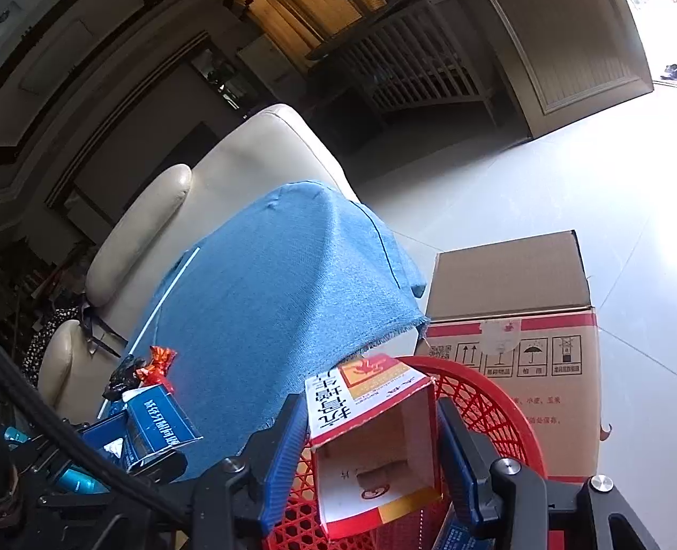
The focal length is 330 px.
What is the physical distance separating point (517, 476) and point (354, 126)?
287.3 centimetres

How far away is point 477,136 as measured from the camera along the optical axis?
1.63 m

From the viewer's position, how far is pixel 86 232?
3612 millimetres

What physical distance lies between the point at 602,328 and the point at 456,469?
829mm

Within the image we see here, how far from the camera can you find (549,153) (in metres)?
1.18

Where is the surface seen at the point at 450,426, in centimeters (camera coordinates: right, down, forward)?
(3.4, 4.6, 9.0)

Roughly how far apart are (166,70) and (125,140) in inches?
43.44

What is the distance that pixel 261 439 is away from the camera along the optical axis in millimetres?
89

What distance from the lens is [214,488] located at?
66mm

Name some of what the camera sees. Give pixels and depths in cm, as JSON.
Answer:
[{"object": "closed cardboard box", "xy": [515, 313], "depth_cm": 37.4}, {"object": "cream sofa", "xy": [253, 163], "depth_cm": 92.3}, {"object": "red-and-white carton", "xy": [376, 441], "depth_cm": 10.4}]

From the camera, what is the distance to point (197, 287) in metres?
0.63

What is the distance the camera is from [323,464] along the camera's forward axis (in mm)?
102

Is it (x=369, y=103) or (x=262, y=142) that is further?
(x=369, y=103)

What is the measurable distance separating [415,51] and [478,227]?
1.22 m

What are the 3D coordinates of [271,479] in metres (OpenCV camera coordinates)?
(-0.018, 0.052, 0.072)

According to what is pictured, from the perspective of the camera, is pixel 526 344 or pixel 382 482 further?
pixel 526 344

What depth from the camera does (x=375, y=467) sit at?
10.1 cm

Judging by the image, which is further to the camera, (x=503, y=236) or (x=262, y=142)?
(x=503, y=236)
